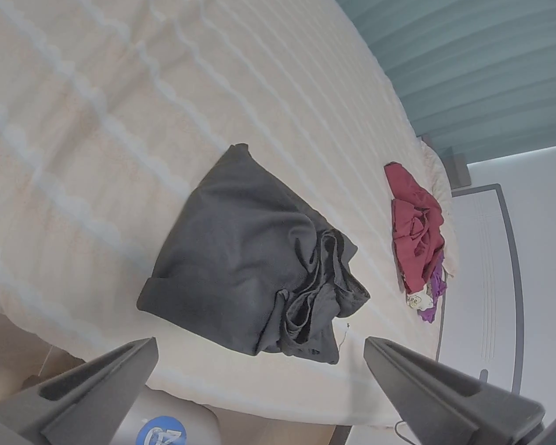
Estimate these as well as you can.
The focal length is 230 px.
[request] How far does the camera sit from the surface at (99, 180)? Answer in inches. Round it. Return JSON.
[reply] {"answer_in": 6}
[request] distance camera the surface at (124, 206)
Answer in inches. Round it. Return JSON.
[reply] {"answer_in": 6}
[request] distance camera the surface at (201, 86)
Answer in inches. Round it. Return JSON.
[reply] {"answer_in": 9}
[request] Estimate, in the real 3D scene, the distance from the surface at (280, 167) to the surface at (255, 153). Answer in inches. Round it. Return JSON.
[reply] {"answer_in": 2}
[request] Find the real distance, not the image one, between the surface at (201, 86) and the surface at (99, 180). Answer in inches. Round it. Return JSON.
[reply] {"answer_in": 6}
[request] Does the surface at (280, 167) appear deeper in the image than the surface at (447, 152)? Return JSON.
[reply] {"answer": false}
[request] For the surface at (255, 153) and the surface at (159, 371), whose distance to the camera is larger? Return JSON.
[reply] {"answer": "surface at (255, 153)"}
